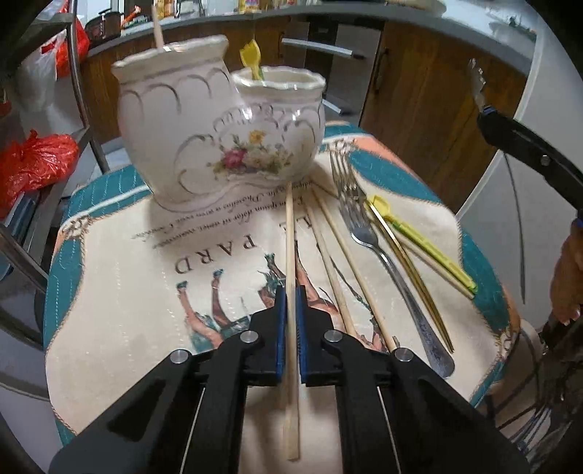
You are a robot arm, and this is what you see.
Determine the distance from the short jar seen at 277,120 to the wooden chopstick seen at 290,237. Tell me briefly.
roughly 9 cm
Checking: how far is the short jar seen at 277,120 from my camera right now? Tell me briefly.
It's roughly 15 cm from the lens.
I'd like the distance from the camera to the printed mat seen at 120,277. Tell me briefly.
Its depth is about 13 cm.
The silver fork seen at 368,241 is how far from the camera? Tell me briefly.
Looks like 18 cm.
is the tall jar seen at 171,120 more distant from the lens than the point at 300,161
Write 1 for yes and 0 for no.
0
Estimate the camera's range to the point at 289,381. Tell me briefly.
It's 10 cm away.
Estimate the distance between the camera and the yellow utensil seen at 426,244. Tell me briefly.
Depth: 17 cm.
